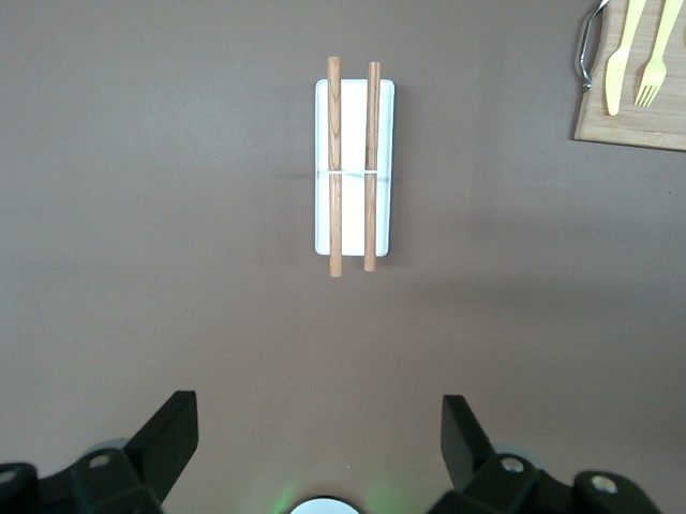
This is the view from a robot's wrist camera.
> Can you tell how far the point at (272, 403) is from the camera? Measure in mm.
677 mm.
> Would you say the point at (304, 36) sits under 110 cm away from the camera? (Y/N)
Y.
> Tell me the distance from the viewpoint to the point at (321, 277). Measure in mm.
626 mm.
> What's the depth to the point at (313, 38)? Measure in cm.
55.4 cm.
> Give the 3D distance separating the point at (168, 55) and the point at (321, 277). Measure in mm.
377 mm.
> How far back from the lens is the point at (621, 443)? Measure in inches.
25.8 in.
